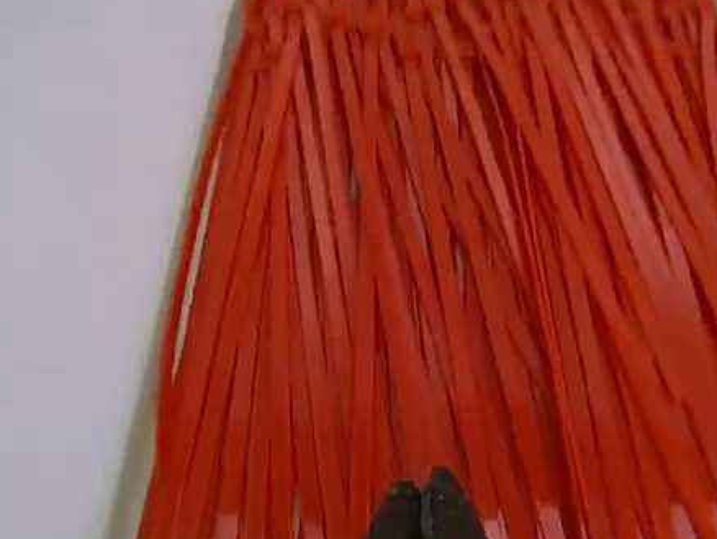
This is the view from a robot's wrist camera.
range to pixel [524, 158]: 241 mm.
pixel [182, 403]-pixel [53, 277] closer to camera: Pixel [182, 403].
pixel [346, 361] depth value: 203 mm.
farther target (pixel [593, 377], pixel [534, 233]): Pixel [534, 233].
